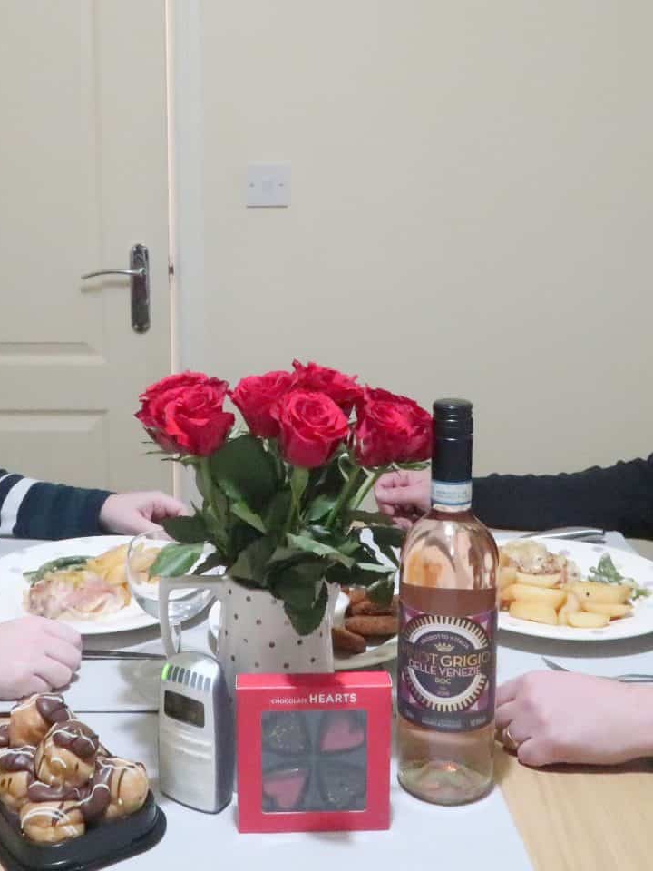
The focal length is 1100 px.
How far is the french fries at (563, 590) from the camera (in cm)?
121.6
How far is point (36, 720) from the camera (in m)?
0.89
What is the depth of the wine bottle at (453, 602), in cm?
87.5
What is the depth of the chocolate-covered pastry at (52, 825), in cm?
79.3
